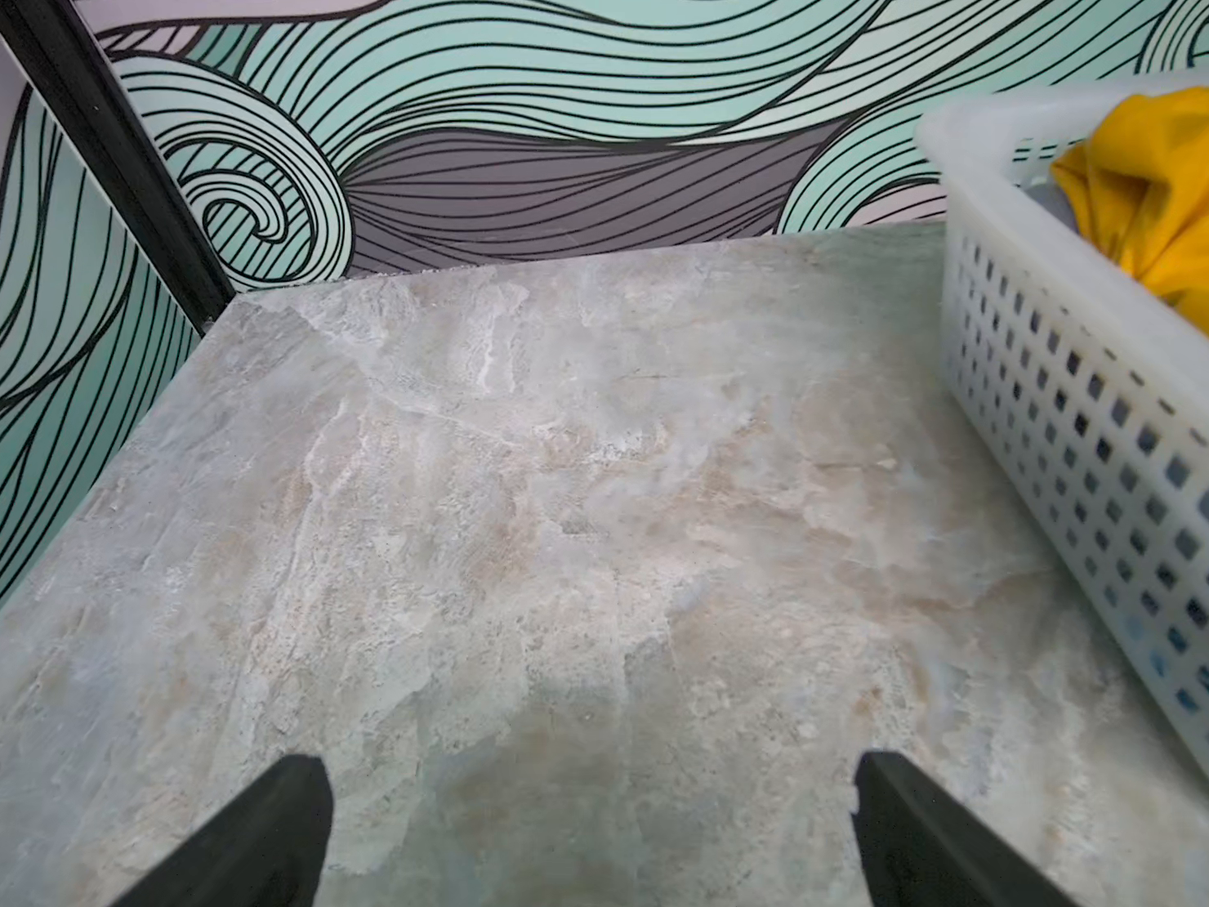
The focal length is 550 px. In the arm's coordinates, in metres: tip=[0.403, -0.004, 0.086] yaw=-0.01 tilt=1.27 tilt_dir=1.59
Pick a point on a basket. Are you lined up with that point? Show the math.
Basket: pixel (1206, 508)
Going straight down, the gripper lands at: (622, 876)
Offset right in the image ≈ 0.141 m
Offset up in the image ≈ 0.049 m
Image right, in the arm's axes = (cos(yaw), sin(yaw)) = (cos(-0.01), sin(-0.01)) = (1.000, -0.010)
Image up, in the arm's axes = (-sin(yaw), cos(yaw)) = (0.010, 1.000)
Move = offset right × image right + offset up × image up = 0.141 × (1.000, -0.010) + 0.049 × (0.010, 1.000) = (0.141, 0.048) m
Target = tip + move = (0.403, -0.004) + (0.141, 0.048) = (0.544, 0.044) m
Distance to move = √(0.141² + 0.048²) = 0.149 m
Lined up (within 0.02 m)? 0.149 ≥ 0.02, so no
